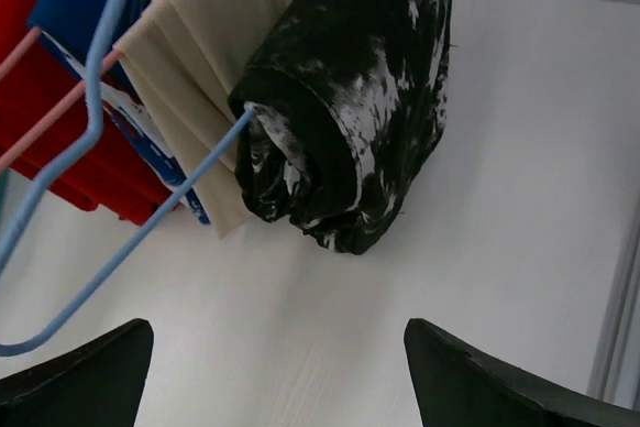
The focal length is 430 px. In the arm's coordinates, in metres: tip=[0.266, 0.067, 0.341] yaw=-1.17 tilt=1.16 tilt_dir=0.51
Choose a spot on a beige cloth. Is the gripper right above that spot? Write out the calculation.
Beige cloth: at (189, 48)
Where the gripper would land: (353, 368)
Error right in the image ≈ -0.066 m
Error up in the image ≈ 0.170 m
Image right, in the arm's axes = (cos(yaw), sin(yaw)) = (cos(-1.17), sin(-1.17)) = (0.390, -0.921)
Image up, in the arm's axes = (-sin(yaw), cos(yaw)) = (0.921, 0.390)
Move = error right · image right + error up · image up = -0.066 · (0.390, -0.921) + 0.170 · (0.921, 0.390) = (0.131, 0.127) m
Target = tip + move = (0.266, 0.067) + (0.131, 0.127) = (0.397, 0.194) m
Length of the move = √(0.131² + 0.127²) = 0.182 m
Lined up (within 0.02 m)? 0.182 ≥ 0.02, so no
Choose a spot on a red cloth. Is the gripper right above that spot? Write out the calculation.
Red cloth: at (110, 176)
Where the gripper would land: (353, 368)
Error right in the image ≈ -0.210 m
Error up in the image ≈ 0.173 m
Image right, in the arm's axes = (cos(yaw), sin(yaw)) = (cos(-1.17), sin(-1.17)) = (0.390, -0.921)
Image up, in the arm's axes = (-sin(yaw), cos(yaw)) = (0.921, 0.390)
Move = error right · image right + error up · image up = -0.210 · (0.390, -0.921) + 0.173 · (0.921, 0.390) = (0.077, 0.261) m
Target = tip + move = (0.266, 0.067) + (0.077, 0.261) = (0.343, 0.328) m
Length of the move = √(0.077² + 0.261²) = 0.272 m
Lined up (within 0.02 m)? 0.272 ≥ 0.02, so no
